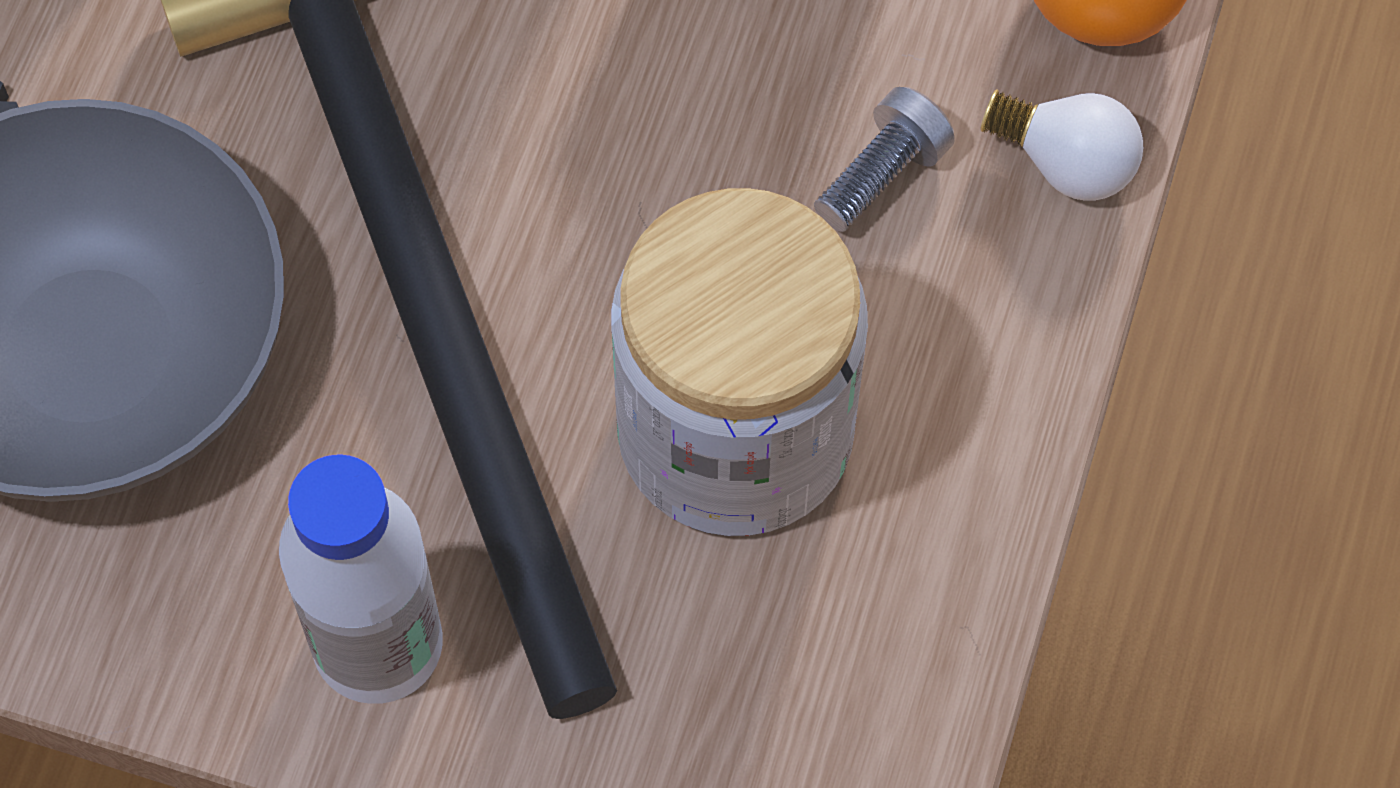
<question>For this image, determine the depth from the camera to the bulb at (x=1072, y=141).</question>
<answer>114.4 centimeters</answer>
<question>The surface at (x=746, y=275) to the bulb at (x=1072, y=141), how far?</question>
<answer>17.1 centimeters</answer>
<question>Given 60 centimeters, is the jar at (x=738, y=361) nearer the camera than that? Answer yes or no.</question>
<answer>no</answer>
